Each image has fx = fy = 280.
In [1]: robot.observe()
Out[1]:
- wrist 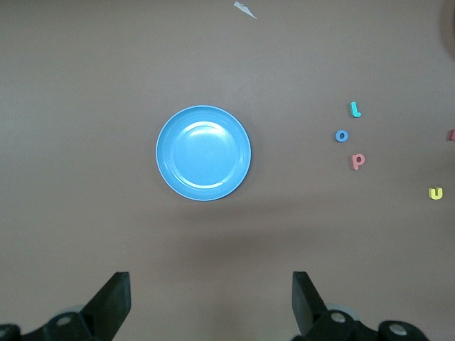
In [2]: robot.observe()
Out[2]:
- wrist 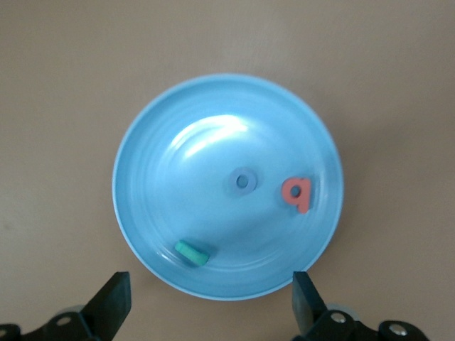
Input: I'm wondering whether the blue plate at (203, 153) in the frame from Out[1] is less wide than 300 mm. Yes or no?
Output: yes
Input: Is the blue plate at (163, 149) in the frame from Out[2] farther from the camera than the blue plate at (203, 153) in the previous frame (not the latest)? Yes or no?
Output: no
